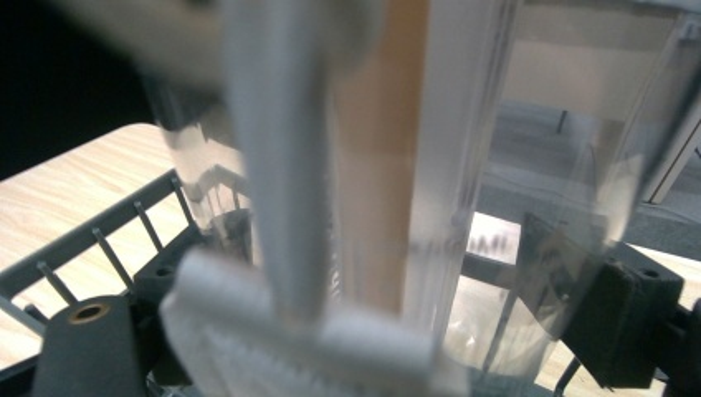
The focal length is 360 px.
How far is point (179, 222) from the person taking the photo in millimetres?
303

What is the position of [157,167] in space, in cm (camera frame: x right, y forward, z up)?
(-20.1, 37.6, 3.2)

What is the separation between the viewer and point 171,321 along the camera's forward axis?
64 mm

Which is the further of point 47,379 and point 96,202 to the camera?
point 96,202

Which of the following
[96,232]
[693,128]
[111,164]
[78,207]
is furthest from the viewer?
[693,128]

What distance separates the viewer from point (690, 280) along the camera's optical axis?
0.239 metres

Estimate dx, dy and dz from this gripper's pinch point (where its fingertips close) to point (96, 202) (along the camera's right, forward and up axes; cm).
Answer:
(-24.3, 21.7, 0.2)

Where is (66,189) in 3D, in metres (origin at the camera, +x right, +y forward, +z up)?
(-0.277, 0.349, 0.009)

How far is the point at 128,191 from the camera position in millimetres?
342

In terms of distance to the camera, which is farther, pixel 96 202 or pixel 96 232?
pixel 96 202

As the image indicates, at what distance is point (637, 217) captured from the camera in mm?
1222

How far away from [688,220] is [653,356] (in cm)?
155.8

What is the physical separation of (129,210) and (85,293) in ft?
0.469

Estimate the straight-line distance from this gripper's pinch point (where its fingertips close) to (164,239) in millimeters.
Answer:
237

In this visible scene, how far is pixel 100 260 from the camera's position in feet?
0.888

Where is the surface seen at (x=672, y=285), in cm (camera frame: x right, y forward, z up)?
(5.6, 6.2, -1.5)

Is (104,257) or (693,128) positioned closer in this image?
(104,257)

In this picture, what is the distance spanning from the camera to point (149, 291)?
64 mm

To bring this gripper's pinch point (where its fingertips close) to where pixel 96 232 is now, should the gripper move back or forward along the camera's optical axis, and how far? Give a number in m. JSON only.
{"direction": "forward", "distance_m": 0.027}

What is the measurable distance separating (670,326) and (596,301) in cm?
1.1

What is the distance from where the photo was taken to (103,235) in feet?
0.459

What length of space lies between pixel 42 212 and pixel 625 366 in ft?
1.360

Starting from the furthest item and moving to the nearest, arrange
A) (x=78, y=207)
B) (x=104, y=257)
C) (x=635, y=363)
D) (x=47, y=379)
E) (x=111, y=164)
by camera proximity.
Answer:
(x=111, y=164), (x=78, y=207), (x=104, y=257), (x=635, y=363), (x=47, y=379)

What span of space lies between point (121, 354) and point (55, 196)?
0.381 m

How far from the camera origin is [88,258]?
272mm

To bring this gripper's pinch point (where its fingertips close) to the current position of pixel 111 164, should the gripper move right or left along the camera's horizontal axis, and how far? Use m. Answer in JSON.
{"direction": "left", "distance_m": 0.264}
